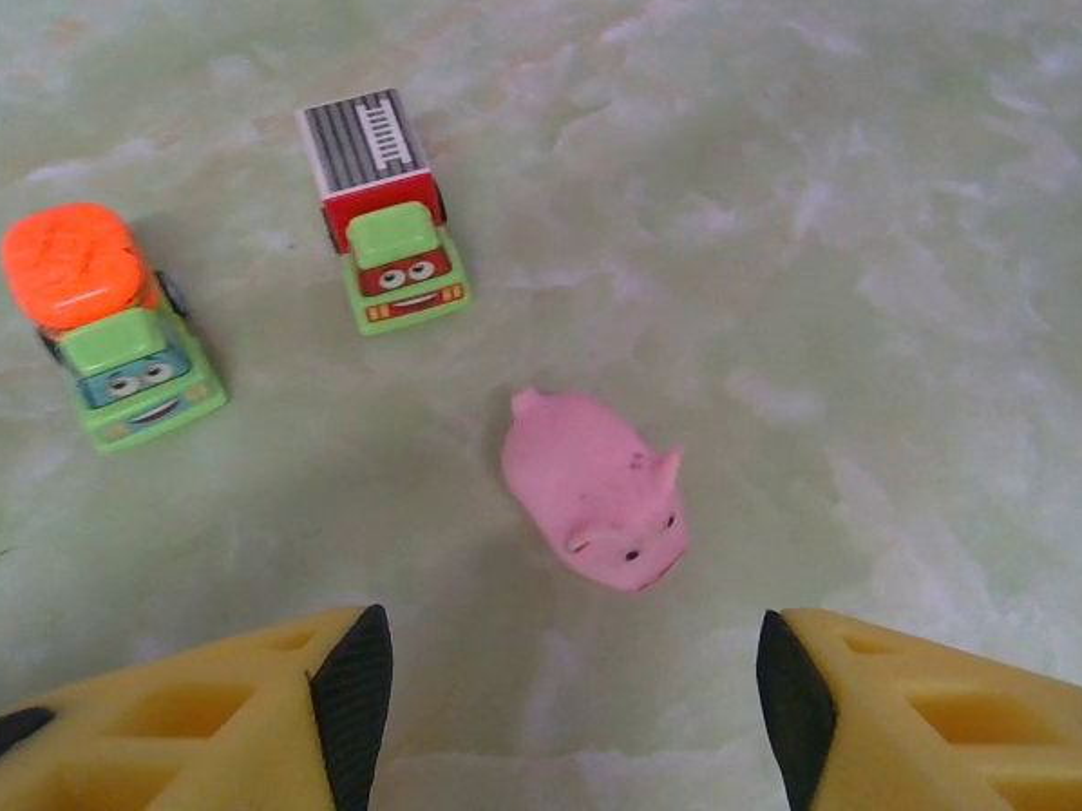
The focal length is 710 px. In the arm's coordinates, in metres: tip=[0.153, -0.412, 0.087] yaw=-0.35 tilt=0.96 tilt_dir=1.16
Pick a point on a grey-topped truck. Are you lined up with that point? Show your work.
Grey-topped truck: pixel (384, 214)
Where the gripper would land, going straight down: (547, 646)
Error right in the image ≈ -0.043 m
Error up in the image ≈ 0.091 m
Image right, in the arm's axes = (cos(yaw), sin(yaw)) = (cos(-0.35), sin(-0.35)) = (0.939, -0.343)
Image up, in the arm's axes = (-sin(yaw), cos(yaw)) = (0.343, 0.939)
Move = error right × image right + error up × image up = -0.043 × (0.939, -0.343) + 0.091 × (0.343, 0.939) = (-0.009, 0.100) m
New position = tip + move = (0.153, -0.412) + (-0.009, 0.100) = (0.144, -0.312) m
Length of the move = √((-0.009)² + 0.100²) = 0.100 m
Lined up (within 0.02 m)? 0.100 ≥ 0.02, so no
